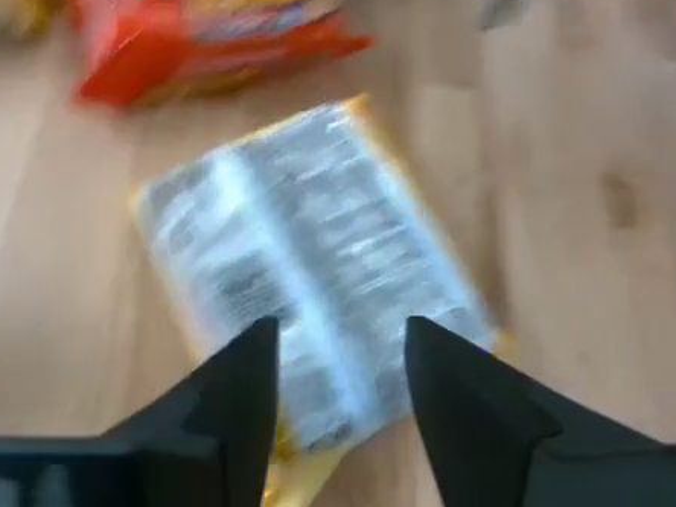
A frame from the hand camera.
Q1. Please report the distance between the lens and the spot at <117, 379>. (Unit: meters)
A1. It's roughly 0.185 m from the lens.

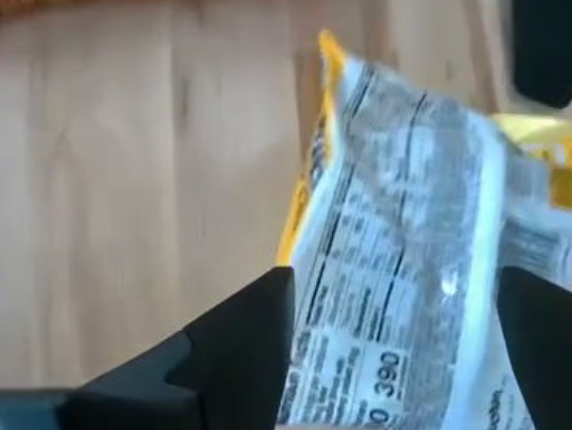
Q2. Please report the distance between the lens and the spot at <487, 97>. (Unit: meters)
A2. It's roughly 0.205 m from the lens.

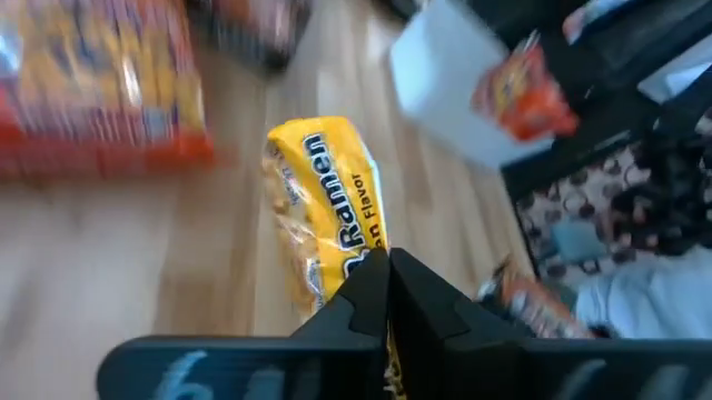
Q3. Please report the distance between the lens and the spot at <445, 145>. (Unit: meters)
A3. It's roughly 0.418 m from the lens.

